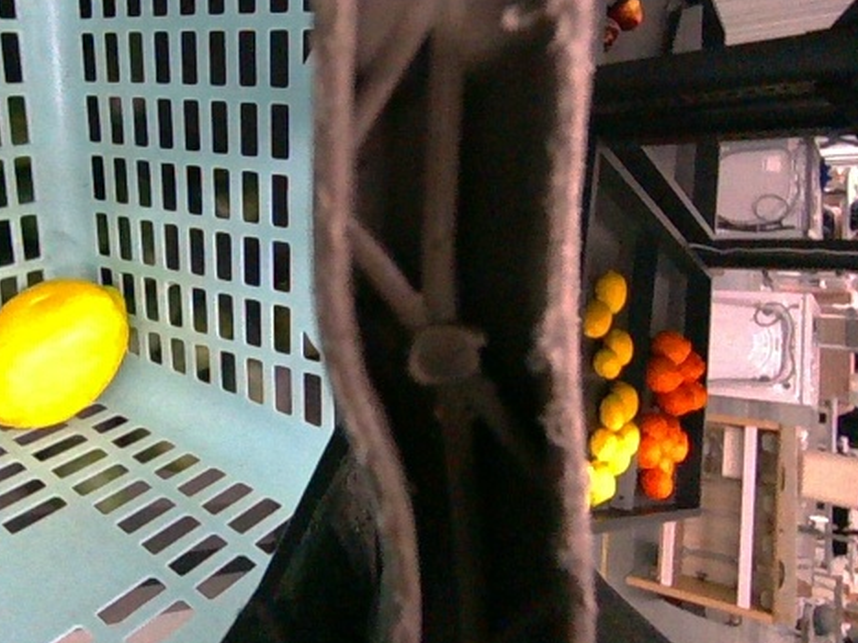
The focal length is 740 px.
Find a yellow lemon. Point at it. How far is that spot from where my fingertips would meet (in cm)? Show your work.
Where the fingertips would meet: pixel (389, 423), depth ≈ 10.2 cm
Yellow lemon: pixel (50, 351), depth ≈ 30.8 cm
Ahead = object depth - fingertip depth = 30.8 - 10.2 = 20.6 cm
Right of the fingertips ≈ -12.4 cm
Down from the fingertips ≈ 1.4 cm
Total distance = √(ahead² + right² + down²) = √(20.6² + (-12.4)² + 1.4²) = 24.1 cm
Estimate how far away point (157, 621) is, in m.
0.231
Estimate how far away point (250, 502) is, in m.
0.283
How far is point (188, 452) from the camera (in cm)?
31.1
